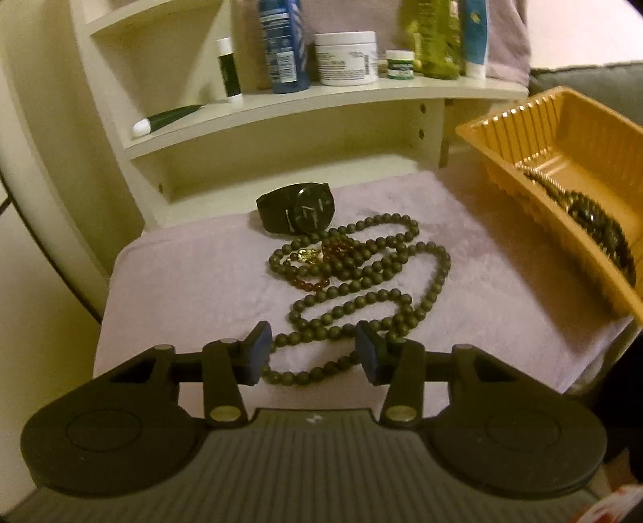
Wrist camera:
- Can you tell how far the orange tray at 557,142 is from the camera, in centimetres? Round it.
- 27 centimetres
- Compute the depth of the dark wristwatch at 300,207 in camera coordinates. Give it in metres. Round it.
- 0.23 metres
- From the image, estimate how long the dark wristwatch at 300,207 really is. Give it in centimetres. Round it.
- 6 centimetres
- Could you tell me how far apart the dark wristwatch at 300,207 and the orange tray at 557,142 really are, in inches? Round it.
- 13 inches
